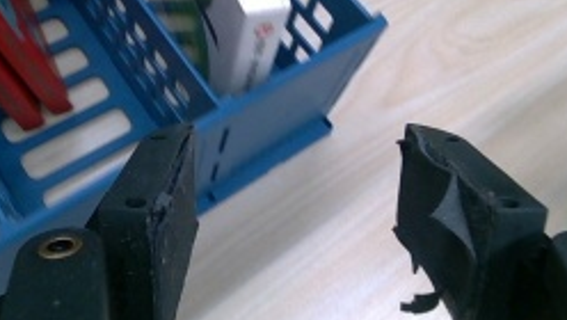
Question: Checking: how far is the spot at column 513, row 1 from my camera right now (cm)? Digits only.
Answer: 37.5

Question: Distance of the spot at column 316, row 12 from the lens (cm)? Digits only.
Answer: 33.1

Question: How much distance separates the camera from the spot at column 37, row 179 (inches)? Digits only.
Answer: 9.6

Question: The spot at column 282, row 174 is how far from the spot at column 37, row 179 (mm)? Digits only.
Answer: 128

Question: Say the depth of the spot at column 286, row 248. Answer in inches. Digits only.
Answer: 10.3

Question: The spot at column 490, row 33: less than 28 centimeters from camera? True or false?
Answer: False.

